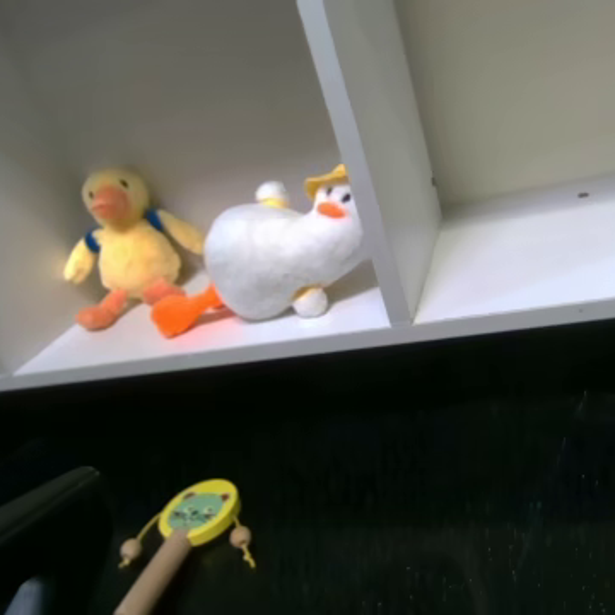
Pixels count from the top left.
Prompt: Which of the white duck near (281, 253) or the yellow duck near (127, 240) would a right-to-left scan of the image pass over second?
A: the white duck
B: the yellow duck
Response: B

Prompt: Which border of the image, left or right, is nearer to the yellow duck near (127, 240)?
A: left
B: right
Response: A

